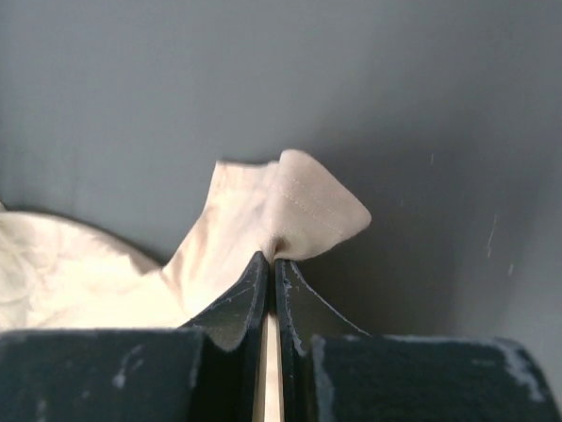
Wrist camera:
- Point [233, 413] closer than point [70, 200]? Write 1 for yes and 0 for no.
- 1
- Point [90, 191] closer than point [183, 15]? Write 1 for yes and 0 for no.
- 0
- Point [151, 166] closer than point [13, 51]? Write 1 for yes and 0 for no.
- 1
- How far do you reckon point [13, 51] is from point [90, 191]?
- 0.212 meters
- Point [66, 295] is how far from the camera?
- 0.390 meters
- Could you work out the distance between point [233, 413] and point [151, 166]?
- 0.287 meters
